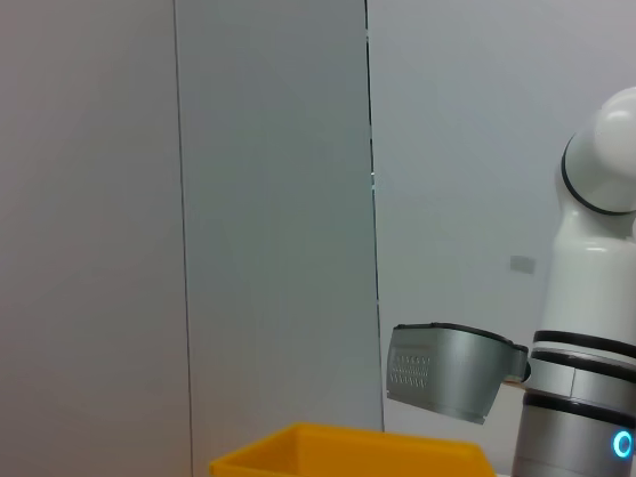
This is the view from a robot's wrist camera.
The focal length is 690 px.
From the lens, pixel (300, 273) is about 806 mm away.
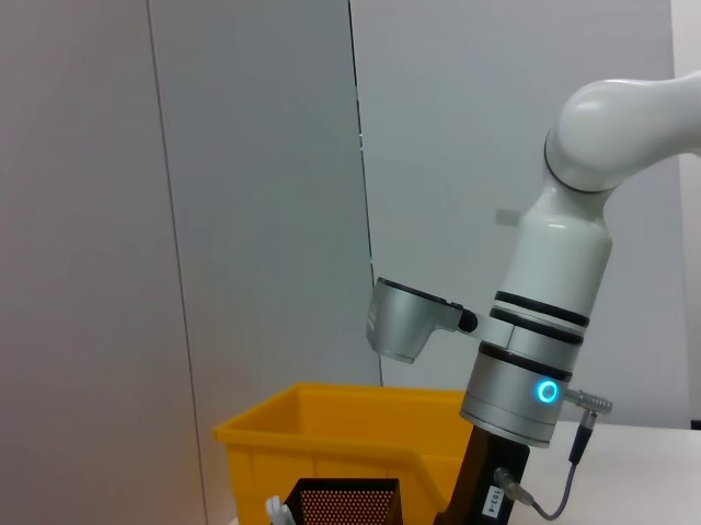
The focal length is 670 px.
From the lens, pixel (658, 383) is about 843 mm away.
